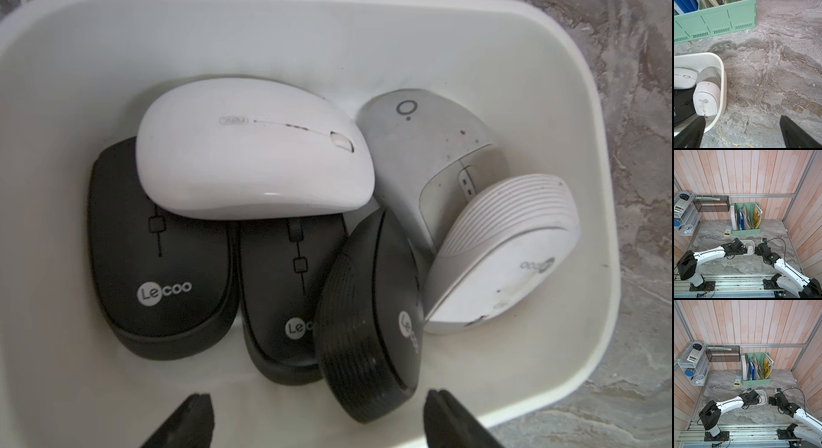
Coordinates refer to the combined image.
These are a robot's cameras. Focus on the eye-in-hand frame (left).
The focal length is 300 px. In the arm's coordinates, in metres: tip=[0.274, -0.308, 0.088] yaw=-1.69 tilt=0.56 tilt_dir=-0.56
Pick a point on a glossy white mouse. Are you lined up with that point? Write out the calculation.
Glossy white mouse: pixel (254, 152)
Going straight down, the gripper lands at: (294, 354)
Error right in the picture: about -0.019 m
Error up in the picture: about 0.081 m
Picture right, in the arm's axes = (cos(yaw), sin(yaw)) = (cos(-1.69), sin(-1.69)) = (-0.119, -0.993)
Picture up, in the arm's axes = (-sin(yaw), cos(yaw)) = (0.993, -0.119)
Move = error right * picture right + error up * picture up = -0.019 * (-0.119, -0.993) + 0.081 * (0.993, -0.119) = (0.083, 0.009) m
Target = tip + move = (0.274, -0.308) + (0.083, 0.009) = (0.357, -0.299) m
Distance to move = sqrt(0.083^2 + 0.009^2) = 0.083 m
Lined up (within 0.02 m)? 0.083 >= 0.02, so no
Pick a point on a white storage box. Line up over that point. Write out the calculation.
White storage box: pixel (269, 36)
Going straight down, the gripper lands at: (294, 354)
Error right in the picture: about -0.014 m
Error up in the picture: about 0.121 m
Picture right, in the arm's axes = (cos(yaw), sin(yaw)) = (cos(-1.69), sin(-1.69)) = (-0.119, -0.993)
Picture up, in the arm's axes = (-sin(yaw), cos(yaw)) = (0.993, -0.119)
Move = error right * picture right + error up * picture up = -0.014 * (-0.119, -0.993) + 0.121 * (0.993, -0.119) = (0.122, 0.000) m
Target = tip + move = (0.274, -0.308) + (0.122, 0.000) = (0.396, -0.308) m
Distance to move = sqrt(0.122^2 + 0.000^2) = 0.122 m
Lined up before moving (within 0.02 m)? 0.122 >= 0.02, so no
